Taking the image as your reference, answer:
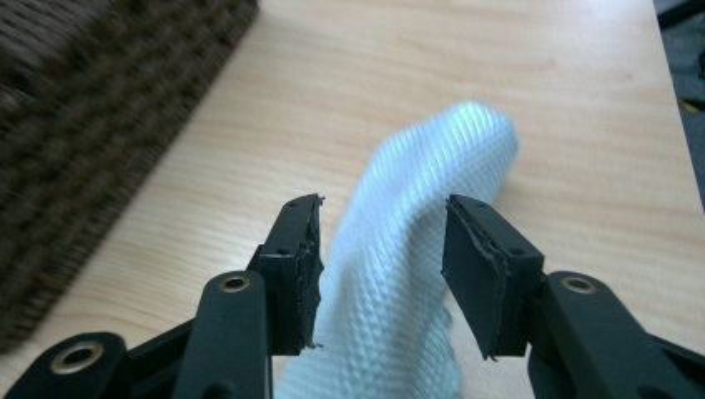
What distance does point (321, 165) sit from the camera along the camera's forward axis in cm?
18.9

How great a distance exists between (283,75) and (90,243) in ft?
0.461

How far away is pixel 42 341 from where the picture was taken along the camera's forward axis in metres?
0.148

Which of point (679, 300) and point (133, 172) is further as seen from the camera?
point (133, 172)

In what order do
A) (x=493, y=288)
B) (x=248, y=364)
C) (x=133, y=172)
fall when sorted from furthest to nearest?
(x=133, y=172)
(x=493, y=288)
(x=248, y=364)

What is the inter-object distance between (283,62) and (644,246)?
8.66 inches

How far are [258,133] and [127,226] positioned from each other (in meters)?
0.081

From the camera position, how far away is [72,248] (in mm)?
161

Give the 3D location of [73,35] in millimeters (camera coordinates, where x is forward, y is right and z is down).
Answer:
(144, -111, -65)

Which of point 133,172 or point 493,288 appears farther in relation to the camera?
point 133,172

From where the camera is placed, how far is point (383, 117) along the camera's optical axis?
0.673 ft

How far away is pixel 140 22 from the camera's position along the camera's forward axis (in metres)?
0.169

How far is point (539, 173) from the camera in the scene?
18.0 cm

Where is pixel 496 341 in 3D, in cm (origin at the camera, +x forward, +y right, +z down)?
(7.3, 2.9, 2.9)

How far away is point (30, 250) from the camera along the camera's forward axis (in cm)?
14.5

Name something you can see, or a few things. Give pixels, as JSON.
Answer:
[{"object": "cloth", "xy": [416, 275]}]

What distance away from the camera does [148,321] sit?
0.150 m

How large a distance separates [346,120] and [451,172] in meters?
0.098
